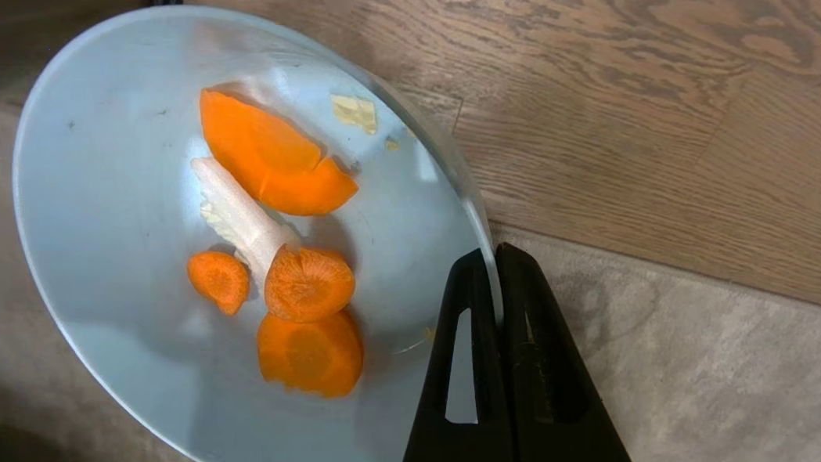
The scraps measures 0.023 m across.
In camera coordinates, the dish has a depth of 0.139 m.
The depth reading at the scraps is 0.139 m.
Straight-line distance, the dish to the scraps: 0.048 m.
